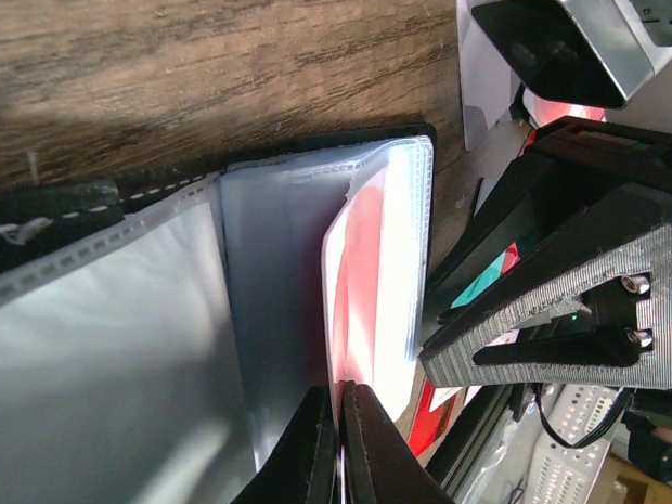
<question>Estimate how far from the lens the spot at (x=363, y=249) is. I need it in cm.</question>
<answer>10.1 cm</answer>
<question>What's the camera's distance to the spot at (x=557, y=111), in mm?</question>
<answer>200 mm</answer>
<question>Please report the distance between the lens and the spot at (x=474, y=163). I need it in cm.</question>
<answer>16.8 cm</answer>
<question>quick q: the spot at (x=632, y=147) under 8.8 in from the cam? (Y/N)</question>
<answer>Y</answer>
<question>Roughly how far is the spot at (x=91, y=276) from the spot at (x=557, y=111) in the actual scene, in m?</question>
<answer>0.209 m</answer>
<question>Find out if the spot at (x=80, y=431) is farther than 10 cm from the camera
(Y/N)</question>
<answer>N</answer>
